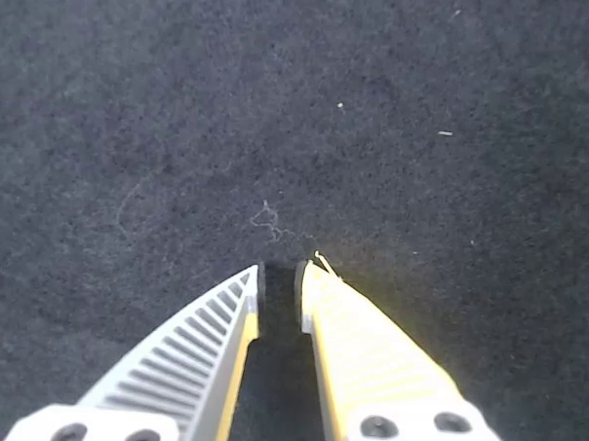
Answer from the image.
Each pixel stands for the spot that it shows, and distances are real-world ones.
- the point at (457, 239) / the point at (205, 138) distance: 7.6 centimeters
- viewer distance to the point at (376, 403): 7.7 centimeters
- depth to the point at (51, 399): 13.4 centimeters
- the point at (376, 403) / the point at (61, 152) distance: 10.4 centimeters
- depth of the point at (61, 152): 12.3 centimeters
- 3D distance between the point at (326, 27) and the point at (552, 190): 7.5 centimeters
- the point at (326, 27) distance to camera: 11.5 centimeters
